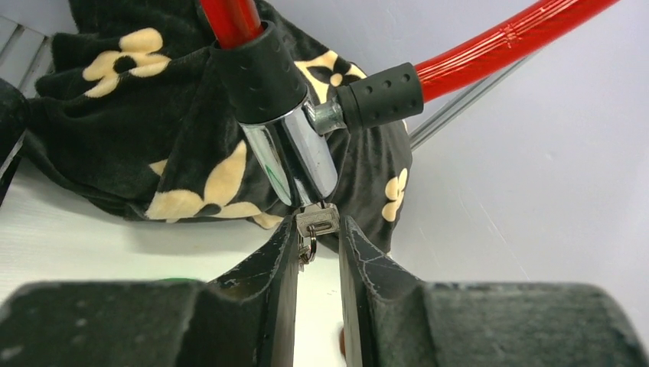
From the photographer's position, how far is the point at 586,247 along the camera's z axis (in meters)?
0.570

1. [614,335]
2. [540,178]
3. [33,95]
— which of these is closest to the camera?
[614,335]

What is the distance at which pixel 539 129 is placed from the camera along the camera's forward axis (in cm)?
67.4

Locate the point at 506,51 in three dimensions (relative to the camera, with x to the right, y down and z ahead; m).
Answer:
(0.051, -0.037, 0.091)

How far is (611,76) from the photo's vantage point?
61.1cm

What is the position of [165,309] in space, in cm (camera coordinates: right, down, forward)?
(-1.6, 1.2, 3.3)

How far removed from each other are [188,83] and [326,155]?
30.4 centimetres

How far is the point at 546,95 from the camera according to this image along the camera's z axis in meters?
0.682

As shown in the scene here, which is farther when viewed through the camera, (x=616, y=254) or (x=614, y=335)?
(x=616, y=254)

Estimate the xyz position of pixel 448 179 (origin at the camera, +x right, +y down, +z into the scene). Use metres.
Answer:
(0.299, -0.013, 0.787)

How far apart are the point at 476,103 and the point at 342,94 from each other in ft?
2.606

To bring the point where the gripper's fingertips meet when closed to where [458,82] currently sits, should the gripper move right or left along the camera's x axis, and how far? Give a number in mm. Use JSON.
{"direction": "right", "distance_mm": 41}

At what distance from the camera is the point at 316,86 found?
475 millimetres

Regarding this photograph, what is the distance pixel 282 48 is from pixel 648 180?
2.318 ft

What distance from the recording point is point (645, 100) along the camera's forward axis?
568 millimetres

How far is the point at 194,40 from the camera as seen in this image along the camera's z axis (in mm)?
374

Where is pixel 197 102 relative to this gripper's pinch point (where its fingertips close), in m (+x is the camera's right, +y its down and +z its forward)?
(-0.135, -0.106, 0.211)

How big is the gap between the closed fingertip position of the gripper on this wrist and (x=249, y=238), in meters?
0.400

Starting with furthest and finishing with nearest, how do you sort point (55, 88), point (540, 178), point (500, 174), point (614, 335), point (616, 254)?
point (500, 174)
point (540, 178)
point (616, 254)
point (55, 88)
point (614, 335)

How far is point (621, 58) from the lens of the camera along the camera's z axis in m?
0.608

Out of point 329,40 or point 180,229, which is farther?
point 329,40

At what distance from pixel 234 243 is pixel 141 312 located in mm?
487

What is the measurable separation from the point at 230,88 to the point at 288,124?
0.019m

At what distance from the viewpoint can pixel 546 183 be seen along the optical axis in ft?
2.099

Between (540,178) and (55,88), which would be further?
(540,178)

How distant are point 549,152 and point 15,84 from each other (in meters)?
0.871

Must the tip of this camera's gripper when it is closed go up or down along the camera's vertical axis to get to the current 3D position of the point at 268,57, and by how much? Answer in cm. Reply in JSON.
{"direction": "up", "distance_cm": 5.0}
